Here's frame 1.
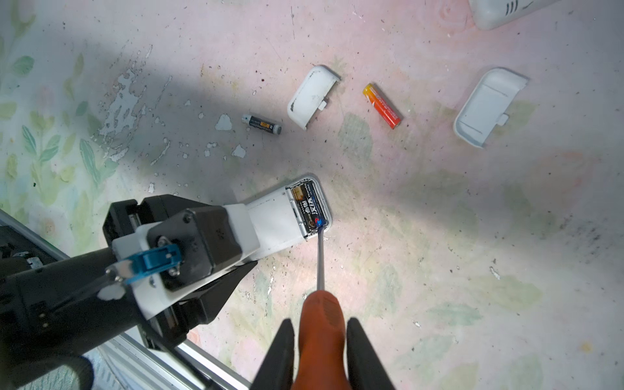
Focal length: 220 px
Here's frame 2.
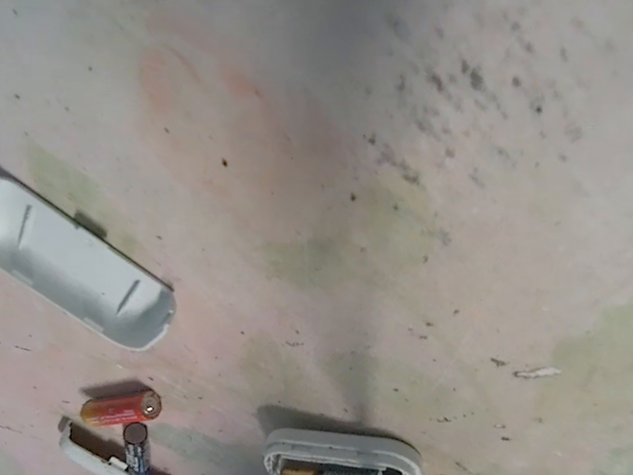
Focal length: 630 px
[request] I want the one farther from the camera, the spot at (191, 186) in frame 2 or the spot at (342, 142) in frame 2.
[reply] the spot at (191, 186) in frame 2
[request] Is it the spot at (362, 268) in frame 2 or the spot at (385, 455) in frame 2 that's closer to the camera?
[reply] The spot at (362, 268) in frame 2 is the nearer one.
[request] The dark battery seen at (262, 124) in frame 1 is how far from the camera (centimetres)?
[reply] The camera is 22.5 cm from the dark battery seen at (262, 124) in frame 1.
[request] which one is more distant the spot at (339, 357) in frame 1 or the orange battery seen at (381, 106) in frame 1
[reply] Probably the orange battery seen at (381, 106) in frame 1.
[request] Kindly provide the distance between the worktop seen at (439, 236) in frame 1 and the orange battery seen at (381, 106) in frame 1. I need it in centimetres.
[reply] Around 12.1 cm.
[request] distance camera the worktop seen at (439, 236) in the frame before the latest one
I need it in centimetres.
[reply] The camera is 19.8 cm from the worktop seen at (439, 236) in the frame before the latest one.
